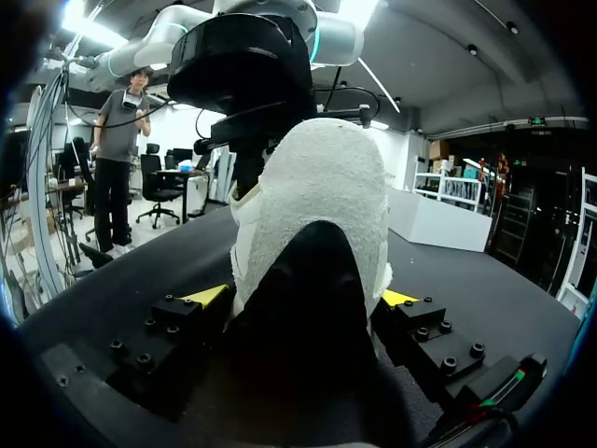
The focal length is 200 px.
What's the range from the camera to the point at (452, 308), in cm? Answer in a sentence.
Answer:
The camera sees the point at (452, 308) at a depth of 13.8 centimetres.
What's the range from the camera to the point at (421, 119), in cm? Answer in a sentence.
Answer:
The camera sees the point at (421, 119) at a depth of 407.3 centimetres.
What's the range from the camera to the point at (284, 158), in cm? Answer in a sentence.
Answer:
The camera sees the point at (284, 158) at a depth of 8.2 centimetres.
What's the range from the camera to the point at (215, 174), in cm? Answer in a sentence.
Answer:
The camera sees the point at (215, 174) at a depth of 211.2 centimetres.
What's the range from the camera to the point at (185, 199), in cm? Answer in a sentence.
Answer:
The camera sees the point at (185, 199) at a depth of 165.9 centimetres.
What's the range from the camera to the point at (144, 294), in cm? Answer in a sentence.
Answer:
The camera sees the point at (144, 294) at a depth of 10.4 centimetres.
